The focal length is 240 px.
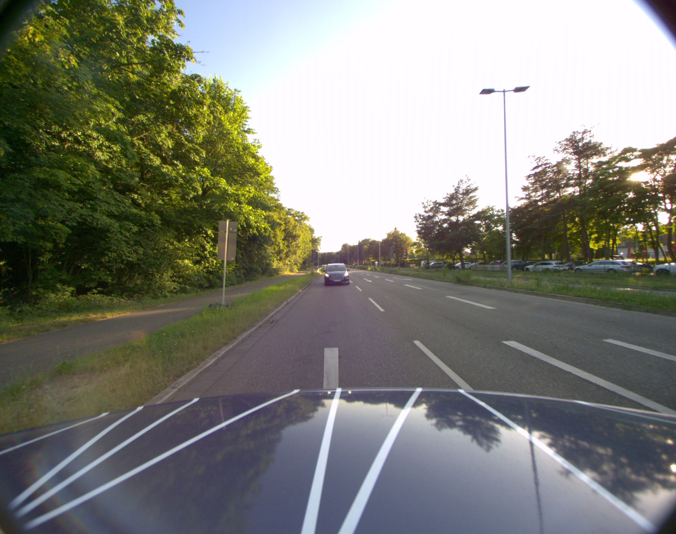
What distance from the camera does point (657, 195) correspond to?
28.6 meters

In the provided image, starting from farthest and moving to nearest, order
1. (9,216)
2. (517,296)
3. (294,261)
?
(294,261), (517,296), (9,216)

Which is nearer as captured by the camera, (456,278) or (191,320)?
(191,320)

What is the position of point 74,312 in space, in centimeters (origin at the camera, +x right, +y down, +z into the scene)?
(-844, 137, 757)

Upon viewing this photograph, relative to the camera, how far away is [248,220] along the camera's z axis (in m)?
14.7

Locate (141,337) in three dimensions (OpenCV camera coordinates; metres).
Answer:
(-4.65, 1.58, 5.58)

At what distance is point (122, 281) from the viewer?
9.91 m

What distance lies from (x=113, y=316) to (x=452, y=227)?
4131 cm

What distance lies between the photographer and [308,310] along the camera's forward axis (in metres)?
8.90

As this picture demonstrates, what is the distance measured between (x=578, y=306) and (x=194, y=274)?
1604cm

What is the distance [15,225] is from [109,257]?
3.18 m

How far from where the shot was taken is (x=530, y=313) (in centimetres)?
714

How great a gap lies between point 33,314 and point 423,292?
14.5 meters

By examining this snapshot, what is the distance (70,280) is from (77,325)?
351 centimetres

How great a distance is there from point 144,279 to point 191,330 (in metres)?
7.68

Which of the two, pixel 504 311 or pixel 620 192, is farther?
pixel 620 192

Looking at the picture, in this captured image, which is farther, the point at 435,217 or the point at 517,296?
the point at 435,217

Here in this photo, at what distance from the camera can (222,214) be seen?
12.8 meters

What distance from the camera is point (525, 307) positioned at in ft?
25.9

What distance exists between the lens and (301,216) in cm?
6491

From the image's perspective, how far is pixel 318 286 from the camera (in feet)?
60.5

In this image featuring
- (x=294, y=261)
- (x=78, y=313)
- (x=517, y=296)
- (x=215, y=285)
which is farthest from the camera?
(x=294, y=261)

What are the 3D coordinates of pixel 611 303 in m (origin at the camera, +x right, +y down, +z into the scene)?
(8.15, 1.00, 7.10)
